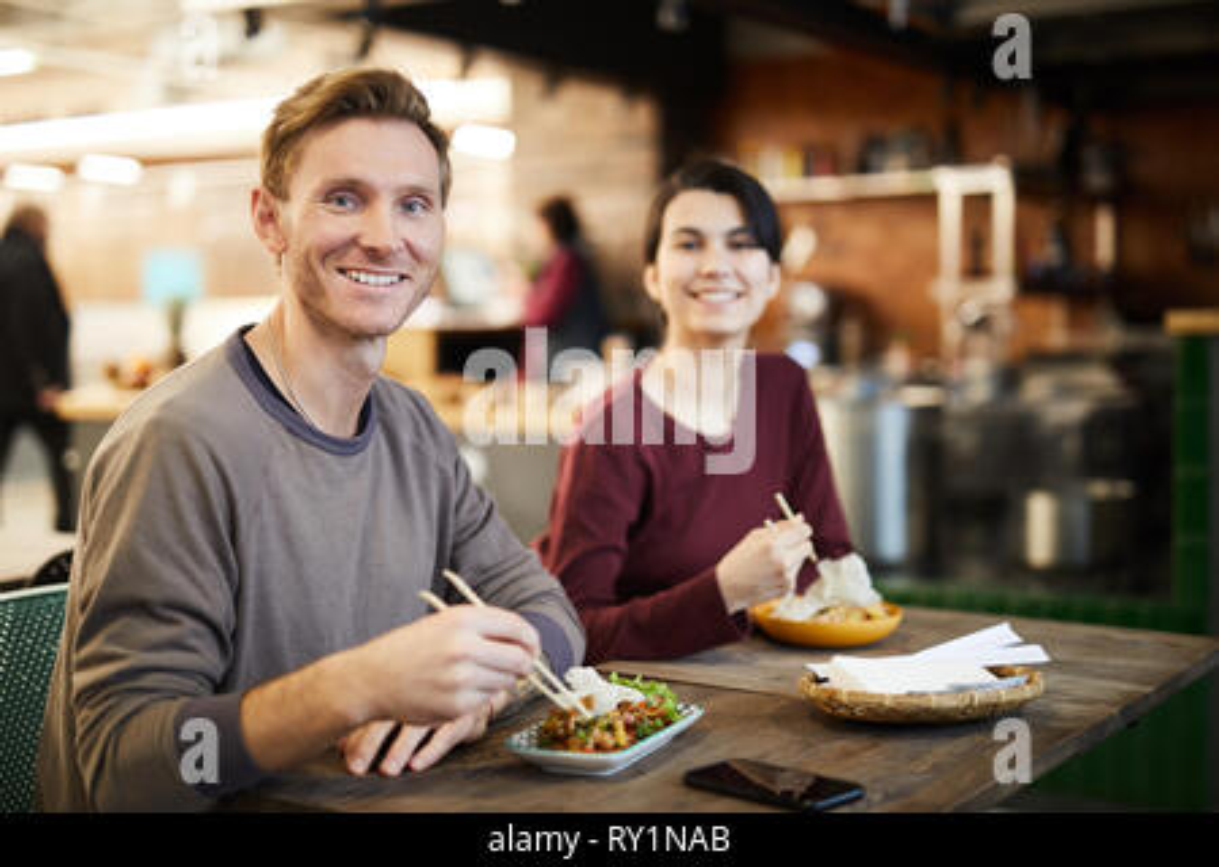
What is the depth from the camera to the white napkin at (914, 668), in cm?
162.0
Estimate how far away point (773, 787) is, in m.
1.289
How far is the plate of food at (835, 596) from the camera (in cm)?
201.6
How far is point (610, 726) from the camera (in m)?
1.397
